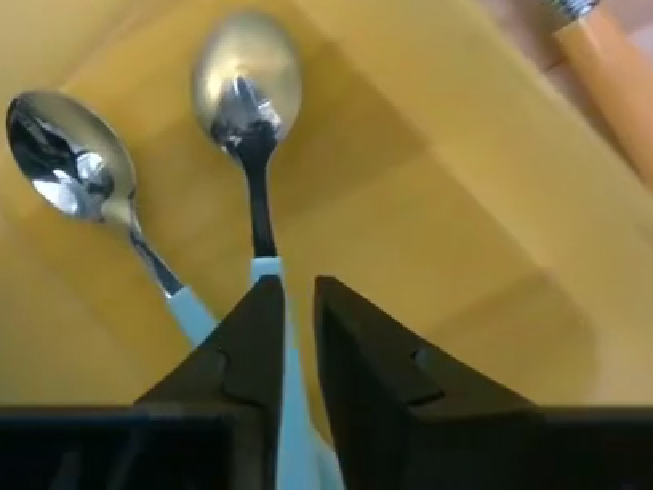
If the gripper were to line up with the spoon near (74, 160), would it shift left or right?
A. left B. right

A

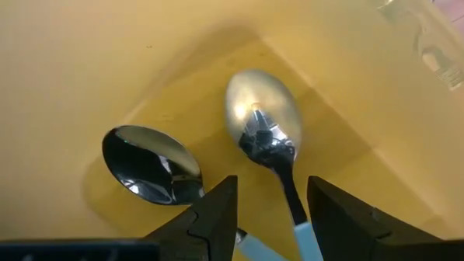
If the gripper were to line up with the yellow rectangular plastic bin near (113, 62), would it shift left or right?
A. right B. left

B

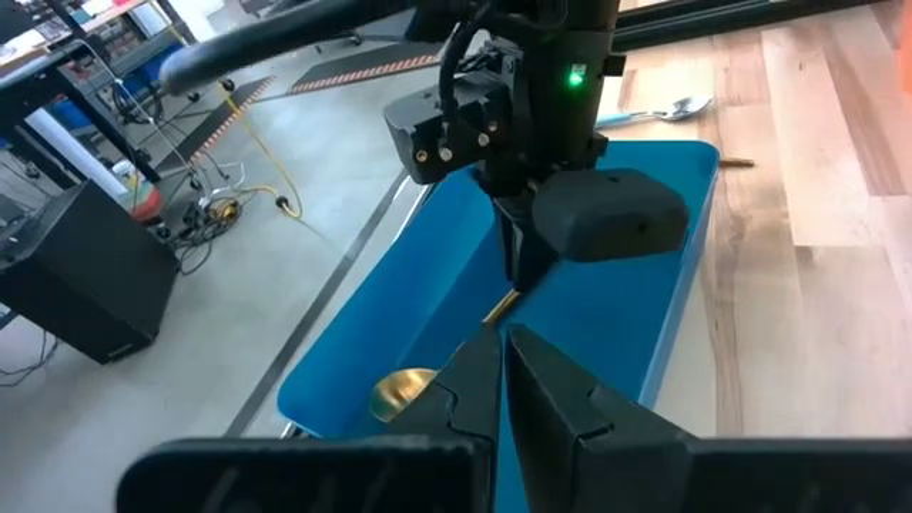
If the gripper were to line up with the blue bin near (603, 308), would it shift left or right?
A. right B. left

A

